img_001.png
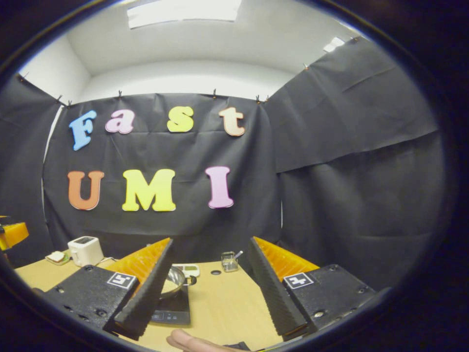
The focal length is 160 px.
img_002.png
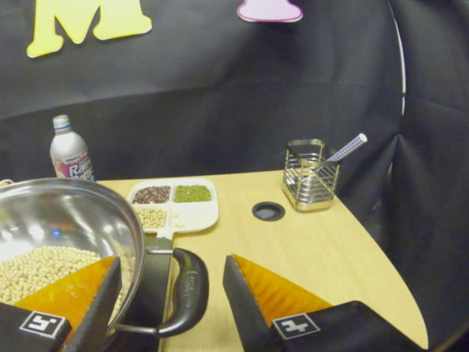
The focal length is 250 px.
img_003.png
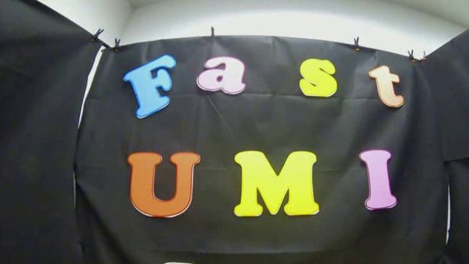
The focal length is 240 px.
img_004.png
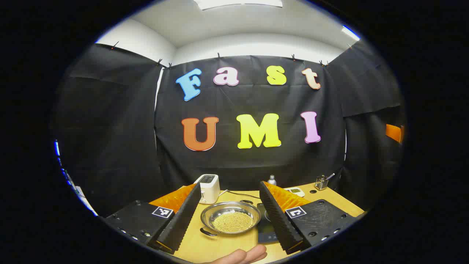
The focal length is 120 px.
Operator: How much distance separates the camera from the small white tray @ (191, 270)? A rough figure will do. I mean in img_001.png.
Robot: About 66 centimeters.
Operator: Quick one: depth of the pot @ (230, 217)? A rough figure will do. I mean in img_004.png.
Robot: About 43 centimeters.
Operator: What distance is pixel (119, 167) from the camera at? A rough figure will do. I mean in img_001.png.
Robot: About 85 centimeters.
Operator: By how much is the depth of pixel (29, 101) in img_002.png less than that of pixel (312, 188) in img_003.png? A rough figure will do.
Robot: 45 centimeters.
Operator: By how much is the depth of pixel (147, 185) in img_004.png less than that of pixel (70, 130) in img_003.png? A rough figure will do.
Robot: 26 centimeters.
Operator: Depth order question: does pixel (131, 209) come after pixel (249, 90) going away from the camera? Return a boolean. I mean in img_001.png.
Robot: False
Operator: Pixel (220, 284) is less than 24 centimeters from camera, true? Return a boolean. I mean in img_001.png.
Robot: False
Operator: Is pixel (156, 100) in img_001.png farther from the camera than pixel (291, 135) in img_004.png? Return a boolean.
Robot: True
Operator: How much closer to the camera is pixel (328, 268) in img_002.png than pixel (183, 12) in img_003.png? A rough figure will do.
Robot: 116 centimeters.
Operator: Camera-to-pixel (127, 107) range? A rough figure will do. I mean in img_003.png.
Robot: About 105 centimeters.
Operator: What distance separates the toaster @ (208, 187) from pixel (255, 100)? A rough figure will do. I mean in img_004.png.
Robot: About 81 centimeters.
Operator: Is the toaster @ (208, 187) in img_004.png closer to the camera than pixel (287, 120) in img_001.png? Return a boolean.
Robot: True
